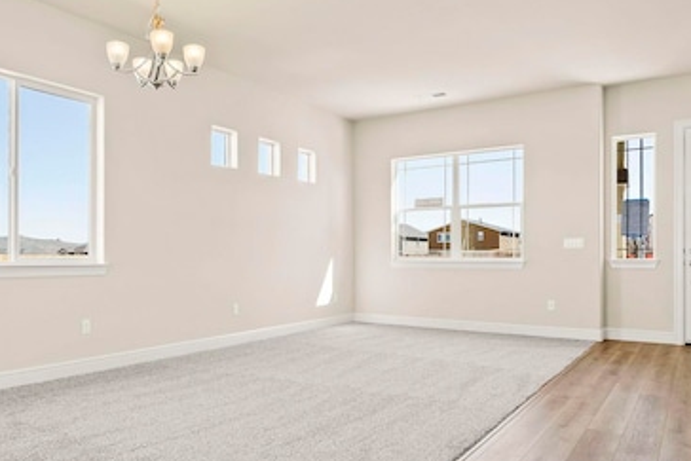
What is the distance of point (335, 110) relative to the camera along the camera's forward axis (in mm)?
8269

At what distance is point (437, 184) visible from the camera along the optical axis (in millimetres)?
8367

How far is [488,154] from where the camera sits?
802 cm

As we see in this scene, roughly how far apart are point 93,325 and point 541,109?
589 centimetres

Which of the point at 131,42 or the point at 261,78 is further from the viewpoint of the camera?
the point at 261,78

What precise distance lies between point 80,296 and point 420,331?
15.0 ft

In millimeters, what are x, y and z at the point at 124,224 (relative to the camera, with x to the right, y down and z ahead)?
(-2007, -53, 4984)

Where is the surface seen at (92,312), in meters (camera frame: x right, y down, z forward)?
(-2.17, 0.70, 4.64)

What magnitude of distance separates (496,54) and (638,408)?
3.59 meters

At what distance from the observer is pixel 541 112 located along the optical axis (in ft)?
25.1

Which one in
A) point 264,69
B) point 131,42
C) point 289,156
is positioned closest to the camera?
point 131,42

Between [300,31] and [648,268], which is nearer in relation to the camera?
[300,31]

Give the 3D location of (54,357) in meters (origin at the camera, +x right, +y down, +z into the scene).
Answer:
(-2.35, 1.03, 4.31)

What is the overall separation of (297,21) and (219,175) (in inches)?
74.8

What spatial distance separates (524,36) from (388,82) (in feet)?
5.57

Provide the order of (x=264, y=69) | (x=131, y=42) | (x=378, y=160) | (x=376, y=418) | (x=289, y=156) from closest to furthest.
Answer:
(x=376, y=418) < (x=131, y=42) < (x=264, y=69) < (x=289, y=156) < (x=378, y=160)

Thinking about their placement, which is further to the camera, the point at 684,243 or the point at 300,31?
the point at 684,243

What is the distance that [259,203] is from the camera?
6.78 metres

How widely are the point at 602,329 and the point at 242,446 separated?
5.67m

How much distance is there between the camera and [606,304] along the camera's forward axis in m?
7.42

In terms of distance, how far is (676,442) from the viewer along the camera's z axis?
10.9ft

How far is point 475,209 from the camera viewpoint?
8.11 metres

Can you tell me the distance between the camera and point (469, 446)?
3.05m
